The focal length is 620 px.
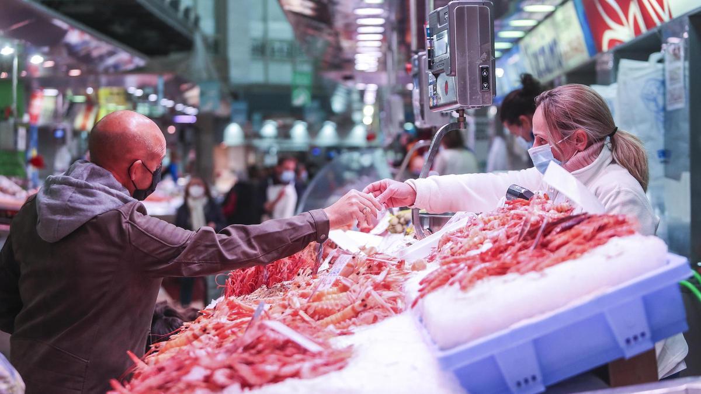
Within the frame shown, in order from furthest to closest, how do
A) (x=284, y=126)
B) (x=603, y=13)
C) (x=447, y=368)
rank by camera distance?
(x=284, y=126), (x=603, y=13), (x=447, y=368)

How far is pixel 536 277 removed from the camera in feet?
4.39

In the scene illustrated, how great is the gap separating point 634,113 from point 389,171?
3011mm

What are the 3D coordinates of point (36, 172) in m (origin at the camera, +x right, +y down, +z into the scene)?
(-5.55, -0.43, 10.97)

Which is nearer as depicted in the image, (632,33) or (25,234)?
(25,234)

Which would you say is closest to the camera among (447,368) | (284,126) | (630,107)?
(447,368)

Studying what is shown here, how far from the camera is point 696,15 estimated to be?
4051 mm

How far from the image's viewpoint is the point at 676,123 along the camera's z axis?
439 centimetres

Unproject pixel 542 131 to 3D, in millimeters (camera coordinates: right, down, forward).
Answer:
(697, -240, 2254)

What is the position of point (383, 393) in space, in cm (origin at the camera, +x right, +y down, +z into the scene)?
(7, 42, 132)

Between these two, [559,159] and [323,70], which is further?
[323,70]

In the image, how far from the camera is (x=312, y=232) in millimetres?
2061

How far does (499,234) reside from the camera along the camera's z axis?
5.75 feet

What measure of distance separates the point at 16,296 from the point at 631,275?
2.10m

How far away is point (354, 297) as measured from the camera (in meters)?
1.82

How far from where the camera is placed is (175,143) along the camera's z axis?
2442 centimetres

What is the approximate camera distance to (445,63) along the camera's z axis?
287 cm

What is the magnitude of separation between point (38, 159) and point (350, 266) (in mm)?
8700

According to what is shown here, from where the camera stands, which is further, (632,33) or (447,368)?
(632,33)

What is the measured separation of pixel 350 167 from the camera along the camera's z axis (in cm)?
748

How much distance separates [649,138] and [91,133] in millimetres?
4018

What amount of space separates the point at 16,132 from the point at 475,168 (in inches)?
242

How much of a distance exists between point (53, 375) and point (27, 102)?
11260 mm
